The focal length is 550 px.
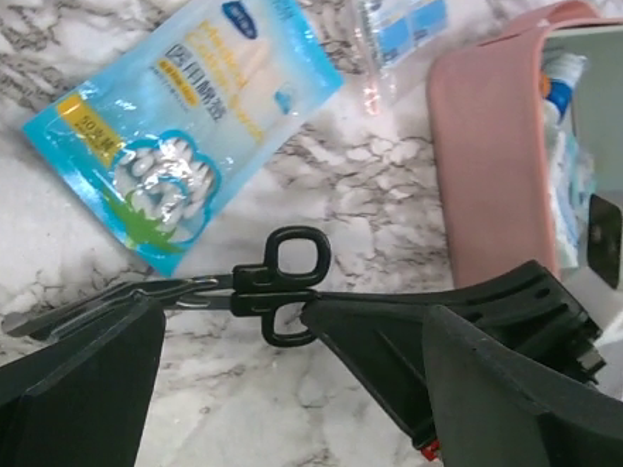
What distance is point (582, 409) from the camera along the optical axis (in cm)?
7.7

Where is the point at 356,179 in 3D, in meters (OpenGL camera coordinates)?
(0.031, 0.036, -0.378)

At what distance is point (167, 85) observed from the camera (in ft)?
0.88

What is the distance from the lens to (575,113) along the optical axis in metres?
0.58

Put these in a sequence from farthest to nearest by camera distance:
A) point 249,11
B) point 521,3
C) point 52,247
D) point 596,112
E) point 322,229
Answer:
point 596,112 > point 521,3 > point 322,229 > point 249,11 > point 52,247

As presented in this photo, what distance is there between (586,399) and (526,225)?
0.33 meters

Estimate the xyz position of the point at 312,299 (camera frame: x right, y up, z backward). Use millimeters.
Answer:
(1, -33, -272)

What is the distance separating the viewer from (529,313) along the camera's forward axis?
245 millimetres

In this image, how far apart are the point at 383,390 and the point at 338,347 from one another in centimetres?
3.0

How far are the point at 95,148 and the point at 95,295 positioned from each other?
2.68 inches

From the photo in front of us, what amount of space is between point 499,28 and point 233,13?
29.8 centimetres

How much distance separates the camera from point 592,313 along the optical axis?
0.849 ft

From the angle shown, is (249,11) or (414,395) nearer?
(414,395)

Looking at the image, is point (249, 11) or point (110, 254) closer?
point (110, 254)

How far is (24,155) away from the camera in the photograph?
9.45 inches

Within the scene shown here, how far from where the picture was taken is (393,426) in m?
0.41

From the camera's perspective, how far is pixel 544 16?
430 millimetres

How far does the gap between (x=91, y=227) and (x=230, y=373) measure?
113mm

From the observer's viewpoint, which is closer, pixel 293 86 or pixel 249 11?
pixel 249 11

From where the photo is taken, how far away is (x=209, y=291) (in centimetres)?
27.4

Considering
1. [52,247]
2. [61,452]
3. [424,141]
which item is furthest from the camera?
[424,141]

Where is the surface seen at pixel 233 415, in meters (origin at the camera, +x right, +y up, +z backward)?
(-0.044, -0.104, -0.312)

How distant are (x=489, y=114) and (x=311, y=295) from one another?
8.17 inches
